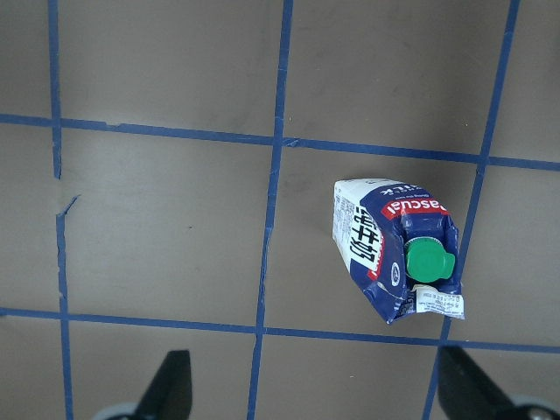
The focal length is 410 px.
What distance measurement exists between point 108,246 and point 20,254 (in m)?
0.108

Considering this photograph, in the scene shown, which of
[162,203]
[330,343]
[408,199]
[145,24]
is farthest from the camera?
[330,343]

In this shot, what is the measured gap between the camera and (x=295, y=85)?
443 millimetres

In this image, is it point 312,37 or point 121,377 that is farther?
point 121,377

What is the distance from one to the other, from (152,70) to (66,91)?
0.319 ft

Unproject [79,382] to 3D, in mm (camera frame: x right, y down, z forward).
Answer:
(-266, 227, 533)

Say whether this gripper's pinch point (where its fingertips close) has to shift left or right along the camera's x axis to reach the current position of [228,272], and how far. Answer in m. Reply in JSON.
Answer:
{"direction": "left", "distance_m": 0.076}

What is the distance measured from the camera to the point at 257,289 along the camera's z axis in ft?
1.651

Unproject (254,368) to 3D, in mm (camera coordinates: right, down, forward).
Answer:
(-36, 208, 532)

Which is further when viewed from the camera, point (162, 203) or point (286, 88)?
point (162, 203)

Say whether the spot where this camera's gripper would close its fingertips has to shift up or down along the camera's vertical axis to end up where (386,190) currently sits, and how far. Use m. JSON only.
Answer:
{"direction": "up", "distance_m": 0.075}

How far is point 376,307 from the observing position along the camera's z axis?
0.319 m

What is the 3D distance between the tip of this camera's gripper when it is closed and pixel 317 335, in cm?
37.7

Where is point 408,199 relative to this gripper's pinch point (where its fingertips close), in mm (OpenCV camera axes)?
(87, -66, 159)

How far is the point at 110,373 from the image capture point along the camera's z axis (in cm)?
53.0

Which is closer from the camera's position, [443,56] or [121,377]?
[443,56]

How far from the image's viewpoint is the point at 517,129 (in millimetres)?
459

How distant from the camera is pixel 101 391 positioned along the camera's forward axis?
1.761 feet

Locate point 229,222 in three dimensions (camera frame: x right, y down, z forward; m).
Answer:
(-0.062, 0.015, 0.481)

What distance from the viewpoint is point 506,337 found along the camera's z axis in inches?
20.75

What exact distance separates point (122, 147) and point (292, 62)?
0.693 ft

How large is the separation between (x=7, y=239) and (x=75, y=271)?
0.087 meters

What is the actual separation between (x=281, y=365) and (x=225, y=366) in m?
0.073

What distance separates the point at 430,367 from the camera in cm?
53.6

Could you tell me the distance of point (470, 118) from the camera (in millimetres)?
456

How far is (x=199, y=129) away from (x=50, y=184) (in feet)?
0.606

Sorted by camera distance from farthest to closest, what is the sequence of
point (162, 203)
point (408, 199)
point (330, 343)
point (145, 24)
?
point (330, 343) → point (162, 203) → point (145, 24) → point (408, 199)
